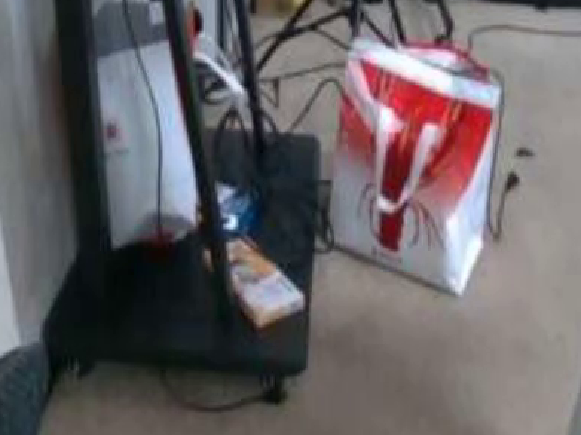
**Question:** How far is it from the point at [572, 273] over to the point at [507, 223]? [m] Return JSON.
**Answer:** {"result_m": 0.18}

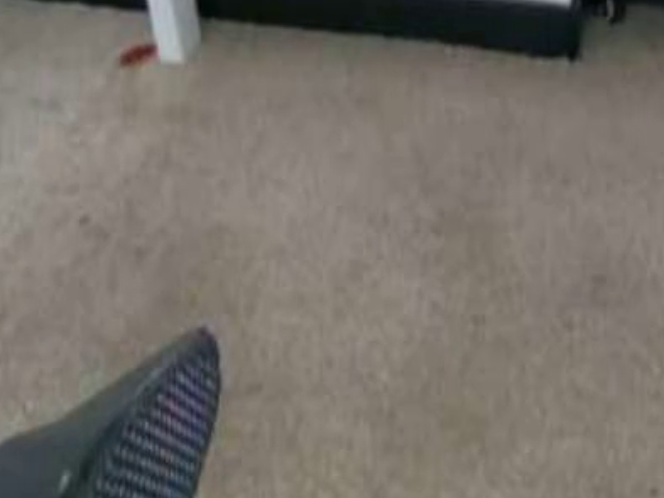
**Question:** How far is it from the point at [161, 154] over to the point at [70, 167]? [m] Return JSON.
**Answer:** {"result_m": 0.08}

